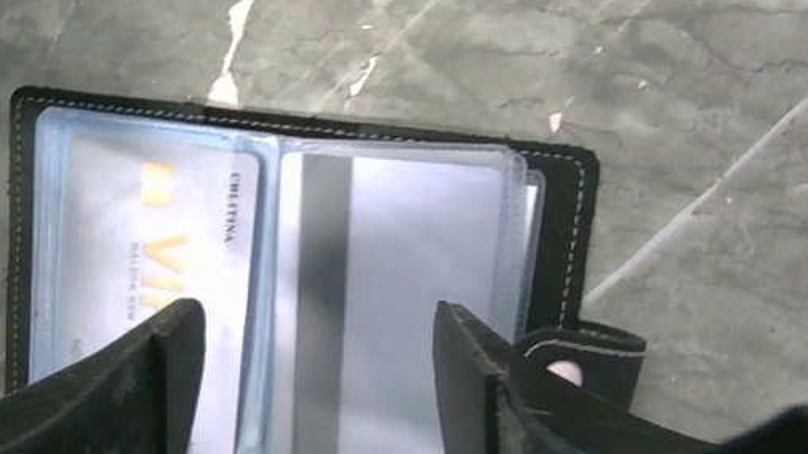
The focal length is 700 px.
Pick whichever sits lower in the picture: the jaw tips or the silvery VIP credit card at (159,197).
the jaw tips
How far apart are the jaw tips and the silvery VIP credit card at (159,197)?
6.3 centimeters
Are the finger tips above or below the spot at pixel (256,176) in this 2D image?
below
